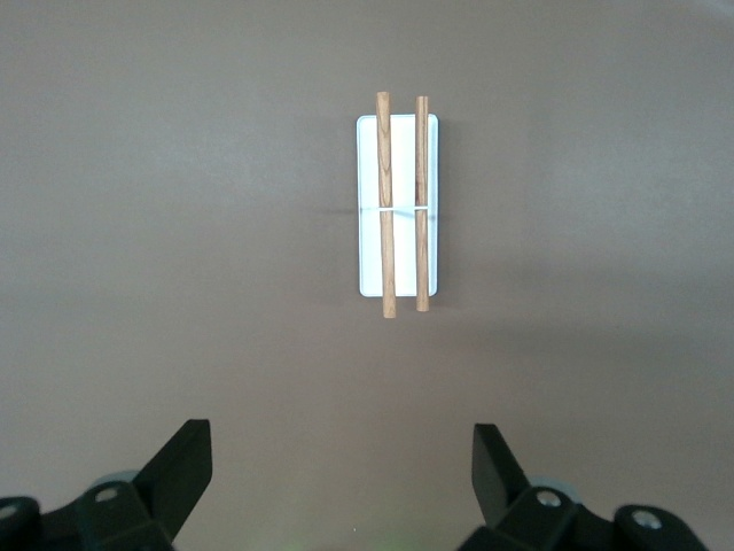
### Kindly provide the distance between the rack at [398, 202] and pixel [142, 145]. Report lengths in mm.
354

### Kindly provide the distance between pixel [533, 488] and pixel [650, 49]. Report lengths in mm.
631

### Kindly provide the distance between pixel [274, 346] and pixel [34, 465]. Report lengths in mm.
414

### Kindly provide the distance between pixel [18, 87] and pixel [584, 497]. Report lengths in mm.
961

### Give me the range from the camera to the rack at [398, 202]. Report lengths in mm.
528

